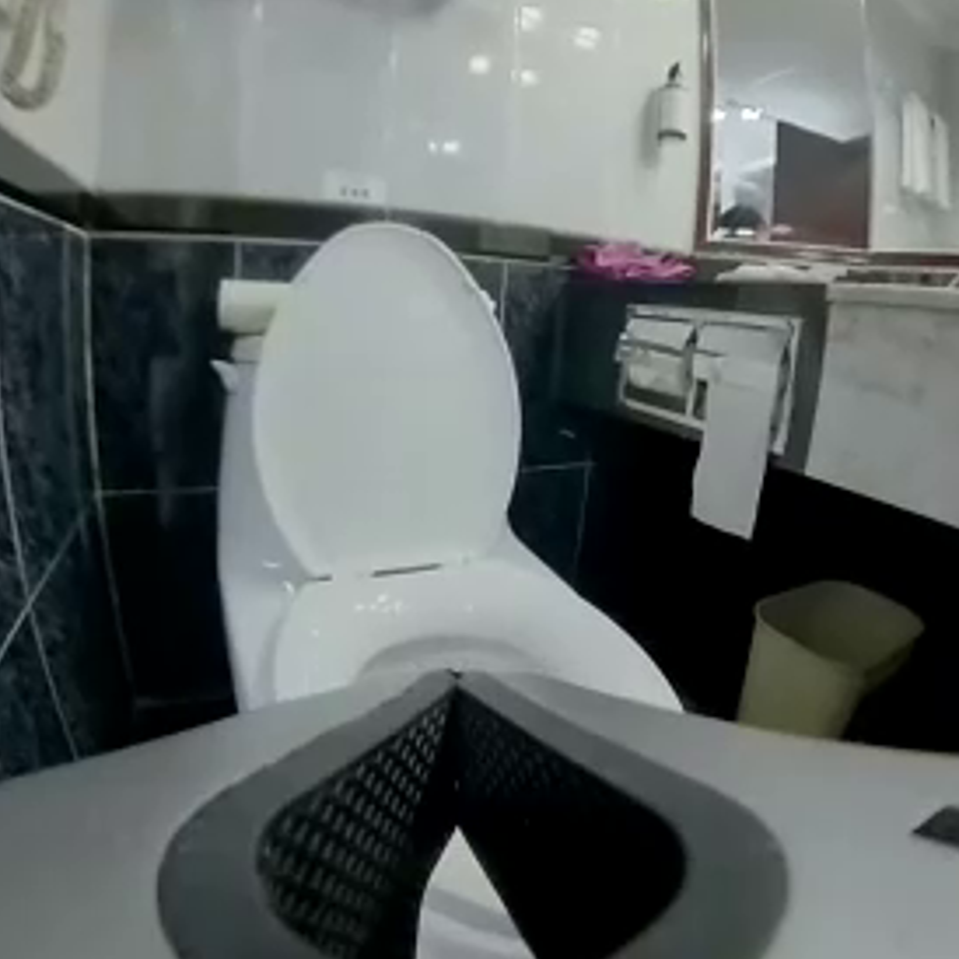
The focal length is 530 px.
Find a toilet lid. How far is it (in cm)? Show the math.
Position in the image: (383, 435)
Edges: (257, 413), (514, 381)
Span in the image = sqrt((514 - 257)**2 + (413 - 381)**2) = 259 px
Real span ~ 34.1 cm
Distance = focal length * real span / span in the image = 530 * 34.1 / 259 = 69.8 cm
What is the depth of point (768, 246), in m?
1.043
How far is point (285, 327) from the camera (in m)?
0.609
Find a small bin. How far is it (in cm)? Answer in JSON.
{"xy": [834, 638], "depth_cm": 79.0}
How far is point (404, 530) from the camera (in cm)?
66.2
